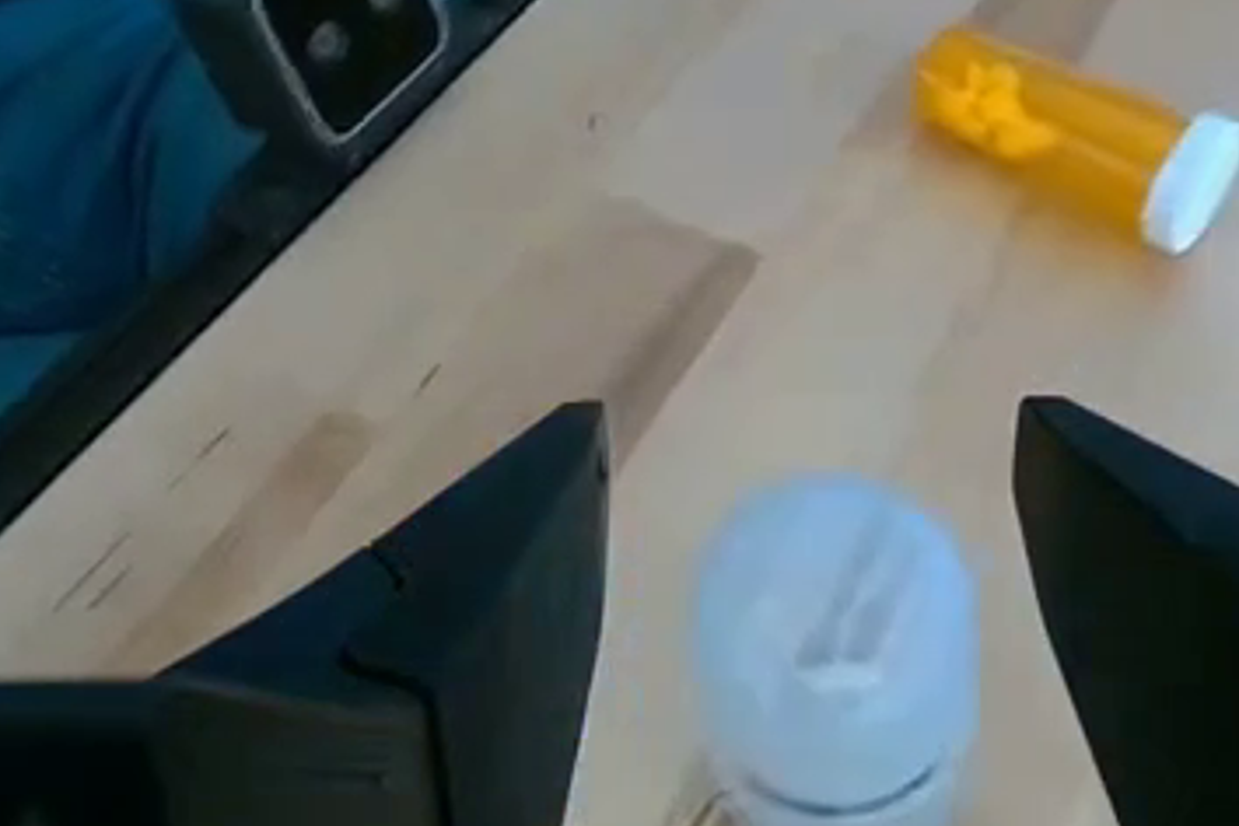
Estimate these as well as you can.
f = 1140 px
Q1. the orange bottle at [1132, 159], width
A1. 2.4 centimeters

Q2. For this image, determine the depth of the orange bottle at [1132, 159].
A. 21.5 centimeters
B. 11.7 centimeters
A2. A. 21.5 centimeters

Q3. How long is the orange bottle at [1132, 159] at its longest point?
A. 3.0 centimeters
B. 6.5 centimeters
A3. B. 6.5 centimeters

